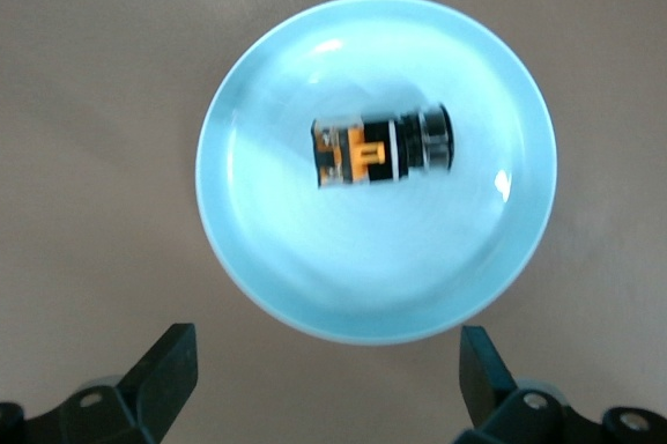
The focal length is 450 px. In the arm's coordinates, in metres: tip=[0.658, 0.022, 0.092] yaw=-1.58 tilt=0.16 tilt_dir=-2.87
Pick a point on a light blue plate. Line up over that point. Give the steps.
Light blue plate: at (379, 263)
Where the gripper would land: (330, 250)
Offset right in the picture ≈ 0.028 m
Offset up in the picture ≈ -0.009 m
Picture right, in the arm's axes = (cos(yaw), sin(yaw)) = (cos(-1.58), sin(-1.58)) = (-0.009, -1.000)
Picture up, in the arm's axes = (-sin(yaw), cos(yaw)) = (1.000, -0.009)
Move = offset right * picture right + offset up * picture up = 0.028 * (-0.009, -1.000) + (-0.009) * (1.000, -0.009) = (-0.009, -0.028) m
Target = tip + move = (0.658, 0.022) + (-0.009, -0.028) = (0.649, -0.006) m
Length of the move = sqrt((-0.009)^2 + (-0.028)^2) = 0.029 m
Already lined up (within 0.02 m)? 0.029 >= 0.02, so no
